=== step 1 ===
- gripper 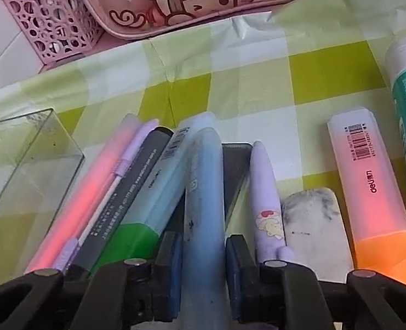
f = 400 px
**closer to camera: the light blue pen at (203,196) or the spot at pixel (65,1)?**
the light blue pen at (203,196)

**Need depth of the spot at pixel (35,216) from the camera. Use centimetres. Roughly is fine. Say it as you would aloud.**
twenty-five centimetres

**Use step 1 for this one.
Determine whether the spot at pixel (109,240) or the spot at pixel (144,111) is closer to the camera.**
the spot at pixel (109,240)

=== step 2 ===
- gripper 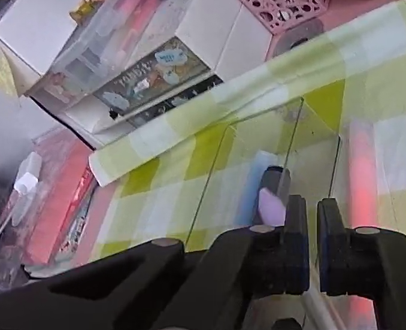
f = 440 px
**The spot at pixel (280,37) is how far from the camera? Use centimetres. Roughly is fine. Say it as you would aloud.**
forty-two centimetres

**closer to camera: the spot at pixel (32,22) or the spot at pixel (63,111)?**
the spot at pixel (32,22)

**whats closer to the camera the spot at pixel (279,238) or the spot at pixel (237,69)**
the spot at pixel (279,238)

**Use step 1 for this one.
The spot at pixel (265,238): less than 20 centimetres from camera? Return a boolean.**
true

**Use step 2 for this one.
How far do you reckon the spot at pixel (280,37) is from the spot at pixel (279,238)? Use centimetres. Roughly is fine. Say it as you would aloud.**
thirty-five centimetres

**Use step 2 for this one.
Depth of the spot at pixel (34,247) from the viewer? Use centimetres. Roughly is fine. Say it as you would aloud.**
sixty-seven centimetres

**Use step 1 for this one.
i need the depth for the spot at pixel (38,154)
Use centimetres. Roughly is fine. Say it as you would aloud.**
twenty-nine centimetres

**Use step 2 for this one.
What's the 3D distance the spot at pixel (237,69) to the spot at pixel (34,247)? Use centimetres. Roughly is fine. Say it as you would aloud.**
forty-six centimetres

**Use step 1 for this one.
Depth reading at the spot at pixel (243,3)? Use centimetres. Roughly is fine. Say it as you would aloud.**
thirty-two centimetres

